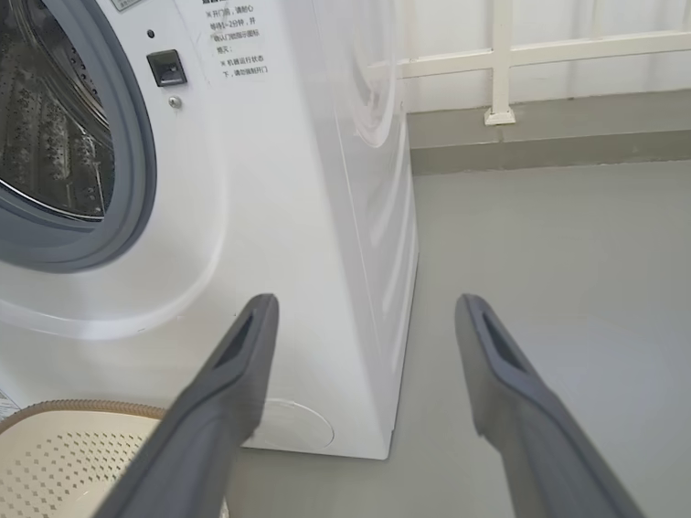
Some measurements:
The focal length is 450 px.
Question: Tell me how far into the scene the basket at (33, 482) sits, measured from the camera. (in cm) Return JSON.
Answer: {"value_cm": 52.1}

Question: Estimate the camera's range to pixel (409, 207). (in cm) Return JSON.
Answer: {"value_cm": 68.0}

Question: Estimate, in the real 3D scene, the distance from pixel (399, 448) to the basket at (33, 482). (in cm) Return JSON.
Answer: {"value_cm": 42.4}

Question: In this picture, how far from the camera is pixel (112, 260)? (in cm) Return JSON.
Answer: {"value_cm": 40.6}

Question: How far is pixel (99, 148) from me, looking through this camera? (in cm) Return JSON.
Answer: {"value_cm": 56.8}

